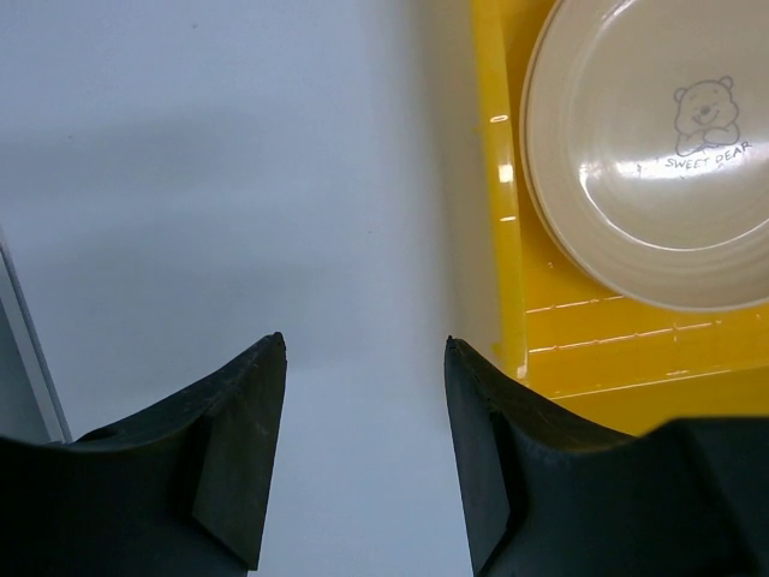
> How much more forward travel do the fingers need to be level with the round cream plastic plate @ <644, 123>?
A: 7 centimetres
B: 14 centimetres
B
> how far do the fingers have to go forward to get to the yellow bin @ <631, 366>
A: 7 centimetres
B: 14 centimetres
A
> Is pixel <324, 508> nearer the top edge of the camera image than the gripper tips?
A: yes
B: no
B
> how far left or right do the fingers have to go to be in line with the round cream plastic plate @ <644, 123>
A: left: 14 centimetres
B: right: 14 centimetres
B
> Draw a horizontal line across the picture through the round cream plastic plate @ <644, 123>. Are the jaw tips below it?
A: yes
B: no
A
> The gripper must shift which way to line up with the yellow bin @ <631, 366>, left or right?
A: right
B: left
A
